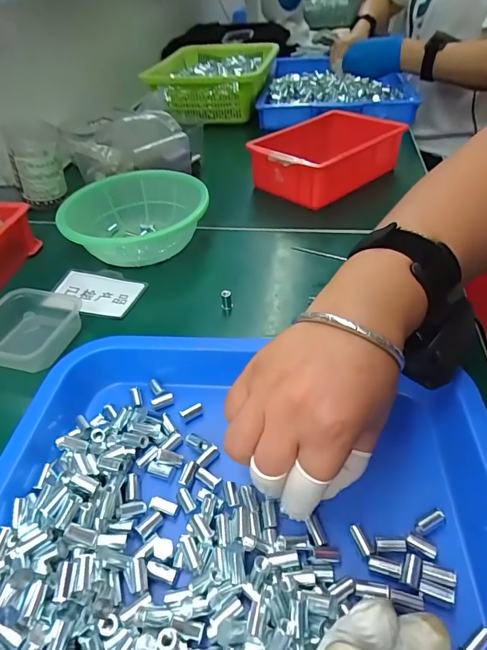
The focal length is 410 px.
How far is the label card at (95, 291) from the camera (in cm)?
42.6
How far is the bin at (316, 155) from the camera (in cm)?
57.8
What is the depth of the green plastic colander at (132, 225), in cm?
46.8
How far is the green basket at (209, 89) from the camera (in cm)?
87.0
